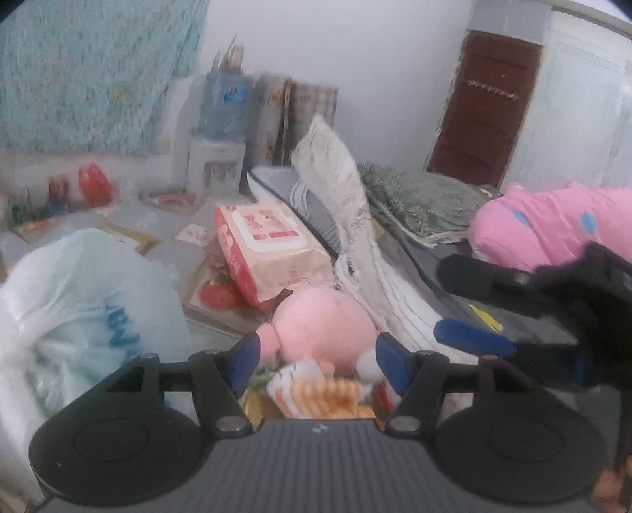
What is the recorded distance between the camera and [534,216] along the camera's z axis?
0.484 meters

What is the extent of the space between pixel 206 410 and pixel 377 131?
2.357 meters

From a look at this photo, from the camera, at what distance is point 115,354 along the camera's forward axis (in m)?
0.134

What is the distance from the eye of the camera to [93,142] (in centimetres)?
113.3

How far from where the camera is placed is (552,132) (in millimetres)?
1600

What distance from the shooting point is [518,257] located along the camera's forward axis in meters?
0.444

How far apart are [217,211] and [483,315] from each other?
40.9 centimetres

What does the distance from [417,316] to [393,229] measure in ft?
0.574

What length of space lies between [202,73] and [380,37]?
50.60 inches

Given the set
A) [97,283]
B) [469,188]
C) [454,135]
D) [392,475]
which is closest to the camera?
[392,475]

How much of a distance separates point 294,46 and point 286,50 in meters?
0.058

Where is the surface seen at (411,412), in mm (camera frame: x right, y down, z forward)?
(23, 36, 65)

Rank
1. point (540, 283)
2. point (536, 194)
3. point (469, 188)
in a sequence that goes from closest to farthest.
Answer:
point (540, 283)
point (536, 194)
point (469, 188)

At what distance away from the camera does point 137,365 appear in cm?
8.0

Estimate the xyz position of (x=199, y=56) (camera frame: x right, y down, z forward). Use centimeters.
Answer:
(-64.9, -114.4, 118.9)

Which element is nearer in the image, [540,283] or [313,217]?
[540,283]

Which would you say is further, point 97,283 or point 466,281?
point 97,283

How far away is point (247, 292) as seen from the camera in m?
0.318

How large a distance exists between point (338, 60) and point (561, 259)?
71.60 inches

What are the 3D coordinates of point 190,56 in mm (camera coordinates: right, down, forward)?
(-700, -1144, 1172)

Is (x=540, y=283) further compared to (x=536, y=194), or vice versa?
(x=536, y=194)

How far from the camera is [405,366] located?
10.4 cm

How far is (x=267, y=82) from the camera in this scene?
1.391m
